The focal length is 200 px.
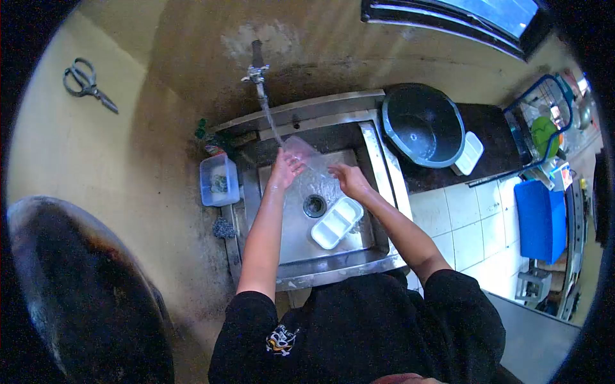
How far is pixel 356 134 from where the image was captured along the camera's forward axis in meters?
0.781

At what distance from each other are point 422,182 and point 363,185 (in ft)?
1.480

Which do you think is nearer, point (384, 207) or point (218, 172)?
point (384, 207)

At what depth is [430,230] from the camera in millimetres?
1286

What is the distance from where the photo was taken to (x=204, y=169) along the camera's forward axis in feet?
2.050

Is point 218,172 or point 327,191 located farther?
point 327,191

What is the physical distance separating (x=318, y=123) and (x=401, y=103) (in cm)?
35.8

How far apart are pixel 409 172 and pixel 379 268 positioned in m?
0.408

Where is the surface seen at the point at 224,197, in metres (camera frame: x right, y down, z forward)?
(-0.294, -0.005, 0.659)

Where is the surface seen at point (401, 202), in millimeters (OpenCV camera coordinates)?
(329, 14, 629)

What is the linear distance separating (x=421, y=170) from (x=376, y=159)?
0.242 meters

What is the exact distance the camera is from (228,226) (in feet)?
2.127

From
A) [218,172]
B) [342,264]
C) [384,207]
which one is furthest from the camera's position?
[342,264]

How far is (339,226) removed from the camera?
33.36 inches

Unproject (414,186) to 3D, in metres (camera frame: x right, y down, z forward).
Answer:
(0.458, -0.053, 0.748)

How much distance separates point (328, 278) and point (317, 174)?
48.2 cm

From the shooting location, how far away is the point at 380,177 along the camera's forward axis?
2.178 feet

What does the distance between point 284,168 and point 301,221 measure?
15.21 inches

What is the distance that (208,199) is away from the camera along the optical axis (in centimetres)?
62.5

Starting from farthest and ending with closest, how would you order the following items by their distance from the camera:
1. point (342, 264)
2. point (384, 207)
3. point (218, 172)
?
point (342, 264) > point (218, 172) > point (384, 207)

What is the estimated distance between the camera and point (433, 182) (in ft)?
2.521

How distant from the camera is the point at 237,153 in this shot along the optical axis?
0.671 m
